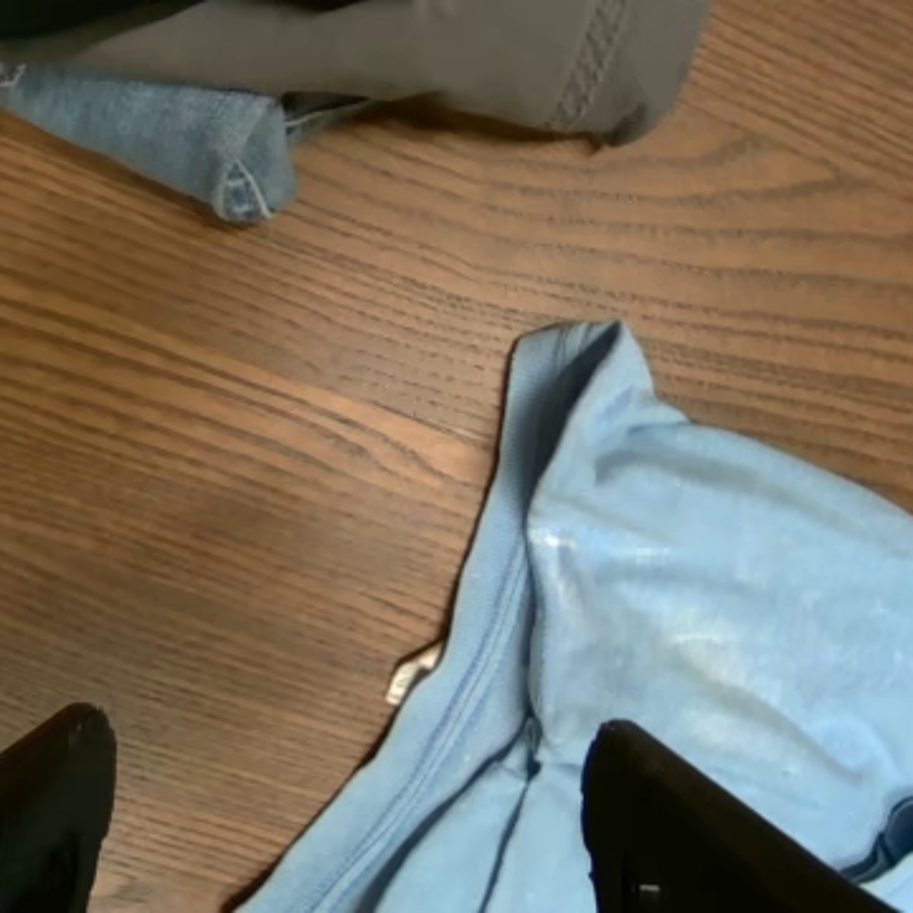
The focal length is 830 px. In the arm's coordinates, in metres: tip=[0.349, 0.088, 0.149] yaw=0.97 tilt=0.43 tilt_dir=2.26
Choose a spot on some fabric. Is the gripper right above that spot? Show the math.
Fabric: pixel (551, 64)
Spot straight below the gripper: (287, 543)
Gap right in the picture: about 0.064 m
Gap up in the picture: about 0.129 m
Picture right, in the arm's axes = (cos(yaw), sin(yaw)) = (cos(0.97), sin(0.97)) = (0.565, 0.825)
Picture up, in the arm's axes = (-sin(yaw), cos(yaw)) = (-0.825, 0.565)
Move = gap right * picture right + gap up * picture up = 0.064 * (0.565, 0.825) + 0.129 * (-0.825, 0.565) = (-0.070, 0.126) m
Goal = tip + move = (0.349, 0.088) + (-0.070, 0.126) = (0.279, 0.214) m
Distance to move = sqrt((-0.070)^2 + 0.126^2) = 0.144 m
Lined up (within 0.02 m)? 0.144 >= 0.02, so no
